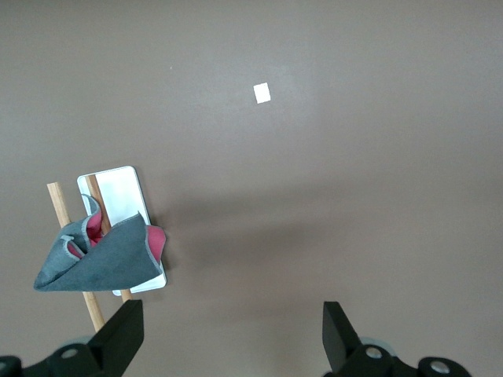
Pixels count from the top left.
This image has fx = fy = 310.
How far are you from the cloth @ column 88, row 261? Measure from the fingertips. Answer in mm. A rough figure will do. Answer: ~324 mm.
Self-check: in my camera frame, up or down to aim at the small white tag? Answer: Up.
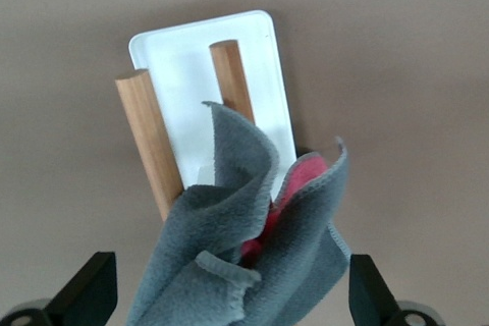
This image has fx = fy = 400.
How far are you from the grey cloth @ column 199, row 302? Measure from the fingertips. Answer in mm. A rough figure will do. Answer: ~21 mm.
